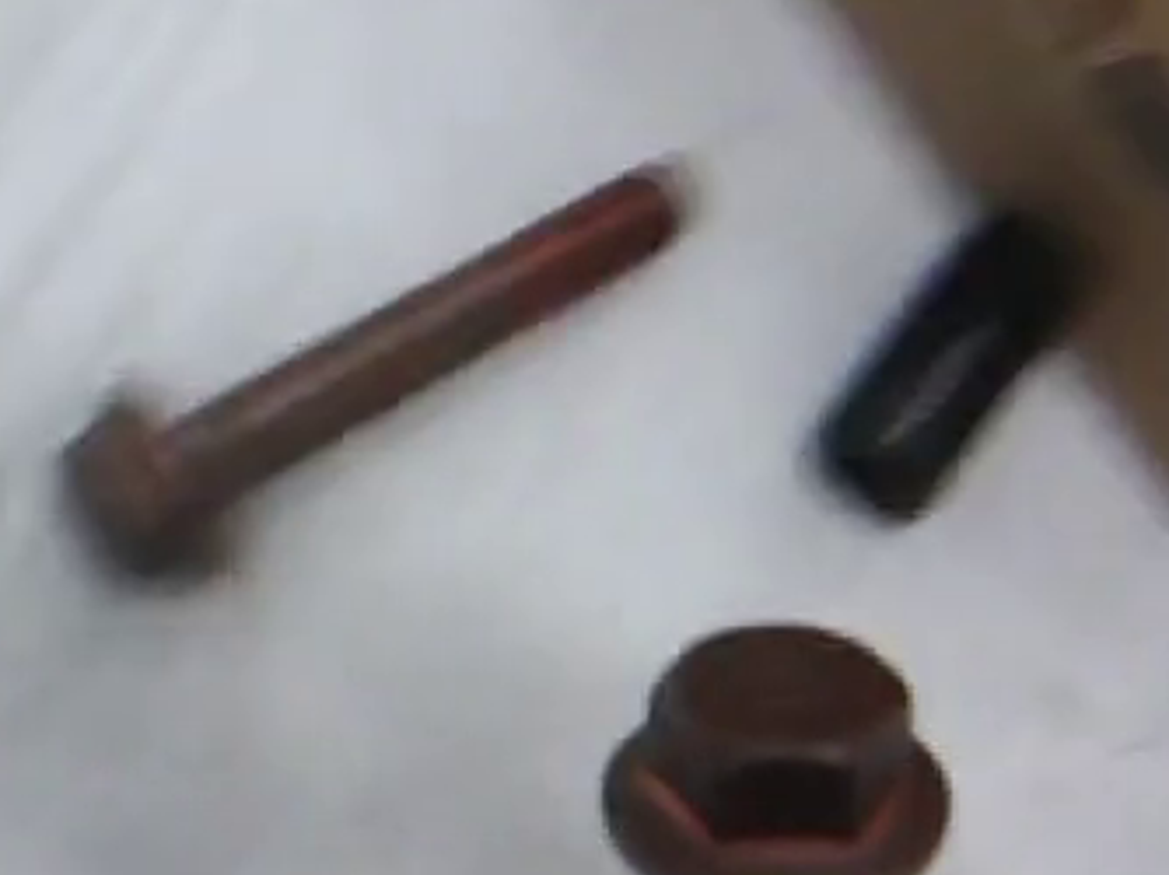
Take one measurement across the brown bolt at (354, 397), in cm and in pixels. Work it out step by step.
Actual size ~ 7.1 cm
Edges: (77, 518), (594, 293)
Size in pixels = sqrt((594 - 77)**2 + (518 - 293)**2) = 564 px
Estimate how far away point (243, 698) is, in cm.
20.4
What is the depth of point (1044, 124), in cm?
23.6
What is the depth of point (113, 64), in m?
0.202
